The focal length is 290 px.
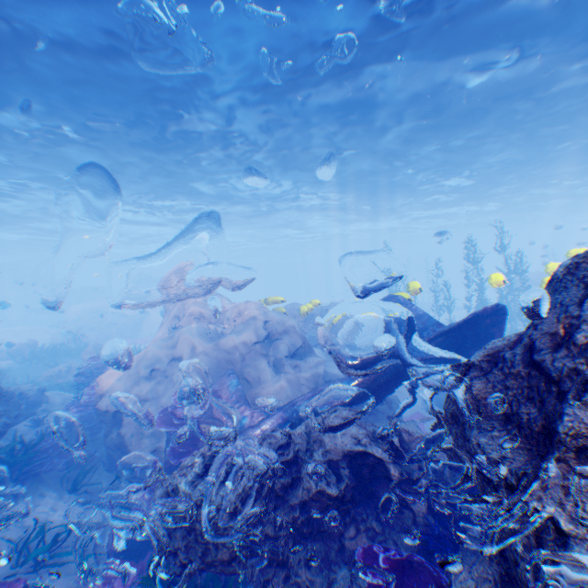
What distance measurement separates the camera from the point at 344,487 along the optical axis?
13.9ft

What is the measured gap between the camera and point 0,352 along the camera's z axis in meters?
22.5

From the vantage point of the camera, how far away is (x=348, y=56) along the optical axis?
10.1 meters

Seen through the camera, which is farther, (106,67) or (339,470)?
(106,67)

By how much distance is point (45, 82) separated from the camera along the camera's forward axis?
10430 mm

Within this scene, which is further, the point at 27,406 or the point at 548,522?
the point at 27,406

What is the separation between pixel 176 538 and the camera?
4.00 m

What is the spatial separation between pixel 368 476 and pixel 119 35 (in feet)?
42.5

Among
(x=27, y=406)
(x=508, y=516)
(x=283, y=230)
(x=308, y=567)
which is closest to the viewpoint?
(x=508, y=516)

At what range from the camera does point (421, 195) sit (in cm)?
2842

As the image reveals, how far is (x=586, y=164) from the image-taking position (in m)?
22.8

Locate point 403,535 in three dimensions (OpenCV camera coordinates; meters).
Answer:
(1.55, 3.40, 4.14)

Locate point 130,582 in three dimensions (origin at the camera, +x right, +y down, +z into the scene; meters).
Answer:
(-3.20, 5.64, 5.74)

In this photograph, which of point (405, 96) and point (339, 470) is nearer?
point (339, 470)

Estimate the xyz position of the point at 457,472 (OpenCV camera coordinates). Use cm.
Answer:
(259, 284, 468)

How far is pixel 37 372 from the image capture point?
1928cm

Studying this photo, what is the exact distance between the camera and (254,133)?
14891 millimetres

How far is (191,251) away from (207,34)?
52.7m

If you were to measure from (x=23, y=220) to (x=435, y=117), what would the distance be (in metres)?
35.5

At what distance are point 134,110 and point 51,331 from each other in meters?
31.3

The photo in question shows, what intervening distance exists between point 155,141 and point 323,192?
1430 centimetres

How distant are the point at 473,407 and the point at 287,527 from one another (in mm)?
3107

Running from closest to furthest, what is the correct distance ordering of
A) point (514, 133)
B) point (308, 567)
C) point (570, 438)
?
point (570, 438) → point (308, 567) → point (514, 133)
